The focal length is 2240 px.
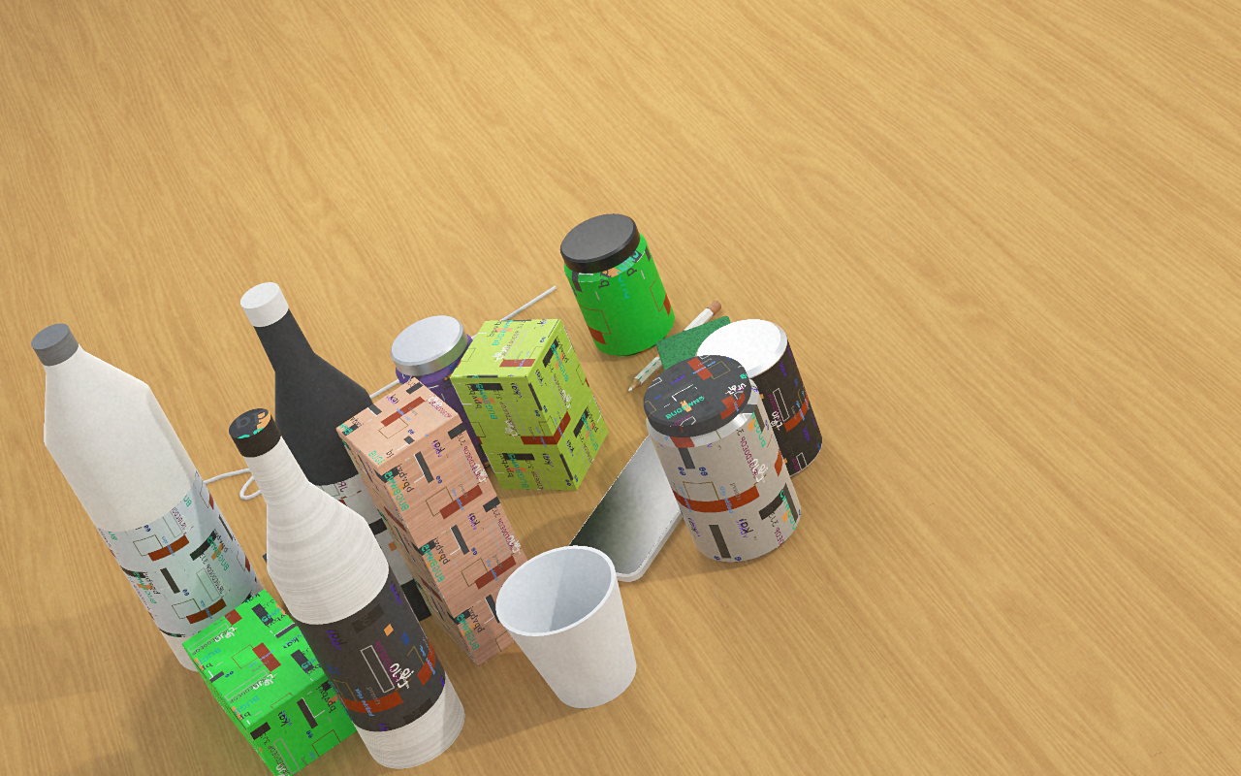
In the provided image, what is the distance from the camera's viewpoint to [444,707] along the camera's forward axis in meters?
1.616

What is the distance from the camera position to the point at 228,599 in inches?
69.07

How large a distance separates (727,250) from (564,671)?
0.558 meters

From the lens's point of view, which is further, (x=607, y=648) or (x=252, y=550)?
(x=252, y=550)

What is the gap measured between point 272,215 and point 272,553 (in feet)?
2.883

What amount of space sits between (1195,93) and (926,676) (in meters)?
0.700

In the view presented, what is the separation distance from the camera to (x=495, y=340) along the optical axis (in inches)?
70.68

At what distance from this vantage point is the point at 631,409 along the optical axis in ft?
6.149

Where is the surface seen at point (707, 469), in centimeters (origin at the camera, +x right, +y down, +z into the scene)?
(6.3, 5.9, 161.9)

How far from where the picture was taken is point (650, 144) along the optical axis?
2.206 meters

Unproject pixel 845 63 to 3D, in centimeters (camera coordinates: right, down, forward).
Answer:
(22.2, -31.9, 220.5)

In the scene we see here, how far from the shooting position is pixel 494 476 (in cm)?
186.3

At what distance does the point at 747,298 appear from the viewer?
1946 millimetres

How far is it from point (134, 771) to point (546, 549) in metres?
0.359

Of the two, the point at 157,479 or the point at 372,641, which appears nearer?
the point at 372,641

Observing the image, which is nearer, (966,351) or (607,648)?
(607,648)

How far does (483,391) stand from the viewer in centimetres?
177.2
